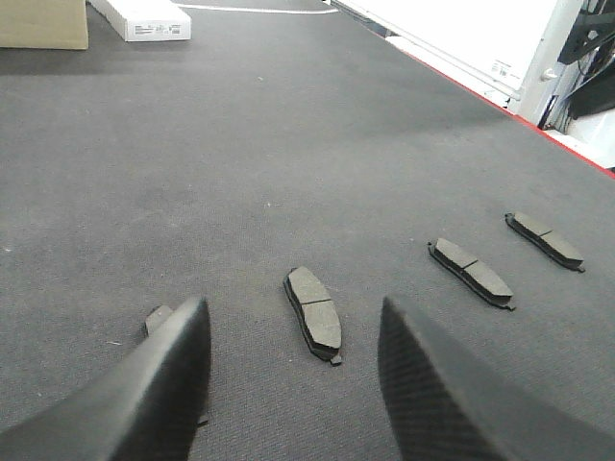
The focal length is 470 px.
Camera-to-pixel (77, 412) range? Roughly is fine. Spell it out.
eight centimetres

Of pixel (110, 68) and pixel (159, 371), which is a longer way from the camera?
pixel (110, 68)

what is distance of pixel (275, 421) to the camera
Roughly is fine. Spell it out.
thirty-six centimetres

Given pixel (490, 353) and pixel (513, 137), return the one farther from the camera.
pixel (513, 137)

